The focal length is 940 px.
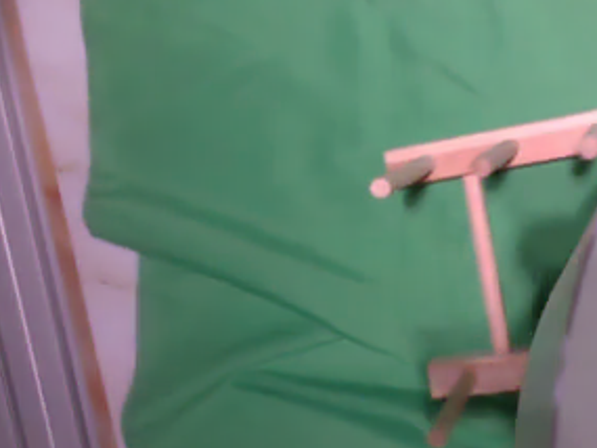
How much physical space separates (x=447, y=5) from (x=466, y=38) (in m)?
0.02

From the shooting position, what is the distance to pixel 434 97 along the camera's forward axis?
0.48 metres

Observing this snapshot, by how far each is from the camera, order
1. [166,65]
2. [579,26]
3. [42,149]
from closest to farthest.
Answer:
[579,26] → [166,65] → [42,149]

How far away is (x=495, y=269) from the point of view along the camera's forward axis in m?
0.48

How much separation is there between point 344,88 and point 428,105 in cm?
4.5

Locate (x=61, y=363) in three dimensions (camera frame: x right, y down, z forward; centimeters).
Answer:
(-14.2, 8.5, 58.3)

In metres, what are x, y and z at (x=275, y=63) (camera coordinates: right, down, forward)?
(-0.012, -0.083, 0.502)

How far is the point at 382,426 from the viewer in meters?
0.51

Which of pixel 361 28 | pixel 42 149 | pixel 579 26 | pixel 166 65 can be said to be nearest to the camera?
pixel 579 26

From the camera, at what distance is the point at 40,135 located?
1.842ft

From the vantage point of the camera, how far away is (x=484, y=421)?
0.49 meters

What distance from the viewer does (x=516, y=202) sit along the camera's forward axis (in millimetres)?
472

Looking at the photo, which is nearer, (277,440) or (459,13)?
(459,13)

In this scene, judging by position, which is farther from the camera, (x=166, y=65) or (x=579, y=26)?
(x=166, y=65)

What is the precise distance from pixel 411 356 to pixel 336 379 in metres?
0.05

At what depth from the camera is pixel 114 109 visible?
0.54 metres

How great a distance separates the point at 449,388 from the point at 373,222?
0.10 metres

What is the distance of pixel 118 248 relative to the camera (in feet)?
1.81

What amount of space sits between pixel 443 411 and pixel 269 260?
124mm

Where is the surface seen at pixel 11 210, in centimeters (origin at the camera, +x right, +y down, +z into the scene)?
(-16.8, -0.7, 57.7)

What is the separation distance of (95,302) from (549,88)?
0.945 feet

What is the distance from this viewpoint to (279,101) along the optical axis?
504 mm

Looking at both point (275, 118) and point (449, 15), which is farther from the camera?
point (275, 118)
